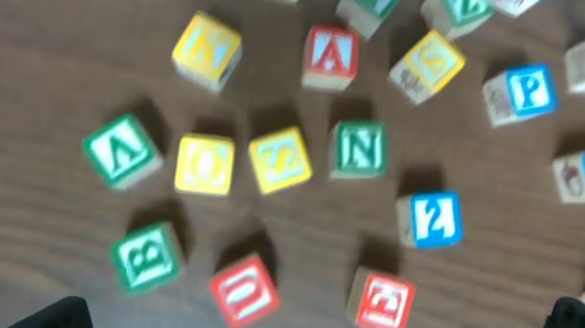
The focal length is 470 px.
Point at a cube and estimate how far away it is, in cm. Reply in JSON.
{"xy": [331, 54], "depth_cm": 28.3}
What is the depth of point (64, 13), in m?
0.292
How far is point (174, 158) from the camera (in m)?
0.292
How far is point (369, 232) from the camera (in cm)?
30.5
